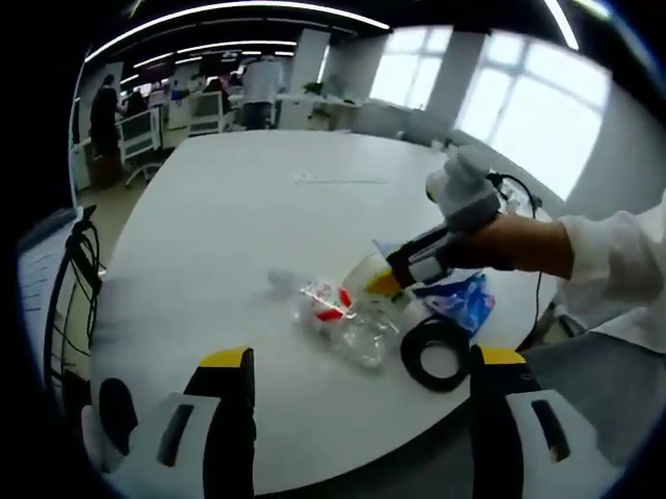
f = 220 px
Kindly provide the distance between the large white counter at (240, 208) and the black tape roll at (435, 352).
44.2cm
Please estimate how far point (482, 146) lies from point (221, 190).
280.8cm
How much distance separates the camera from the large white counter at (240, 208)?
40.7cm
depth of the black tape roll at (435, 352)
27.6cm
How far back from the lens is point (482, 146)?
213.5cm
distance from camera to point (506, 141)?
183.9cm
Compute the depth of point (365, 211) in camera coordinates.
49.9cm
